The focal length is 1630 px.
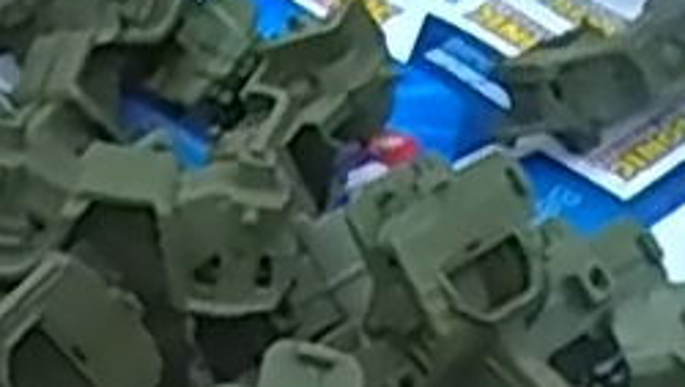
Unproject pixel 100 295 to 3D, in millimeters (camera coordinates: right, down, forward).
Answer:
(-100, 42, 669)

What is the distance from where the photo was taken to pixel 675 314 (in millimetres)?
731

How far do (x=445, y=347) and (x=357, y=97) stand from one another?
252 millimetres

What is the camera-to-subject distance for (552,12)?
41.47 inches

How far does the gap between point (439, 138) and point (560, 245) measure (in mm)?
209

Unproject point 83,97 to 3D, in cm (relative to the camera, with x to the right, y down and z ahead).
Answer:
(-14.0, -5.2, 88.0)

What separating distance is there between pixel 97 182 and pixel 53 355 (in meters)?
0.08

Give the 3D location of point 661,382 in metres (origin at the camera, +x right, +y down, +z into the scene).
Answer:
(0.141, 0.084, 0.723)

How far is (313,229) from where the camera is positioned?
766mm

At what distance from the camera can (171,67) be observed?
912 millimetres

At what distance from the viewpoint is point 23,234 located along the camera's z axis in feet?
2.26

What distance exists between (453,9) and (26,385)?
0.48 m

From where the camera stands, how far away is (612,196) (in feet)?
3.02

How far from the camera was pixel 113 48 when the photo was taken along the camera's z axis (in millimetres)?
894

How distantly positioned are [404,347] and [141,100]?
28.5 cm

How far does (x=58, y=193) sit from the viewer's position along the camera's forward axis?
2.241 ft

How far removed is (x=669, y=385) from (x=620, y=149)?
0.771 ft

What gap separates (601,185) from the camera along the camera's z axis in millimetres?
924
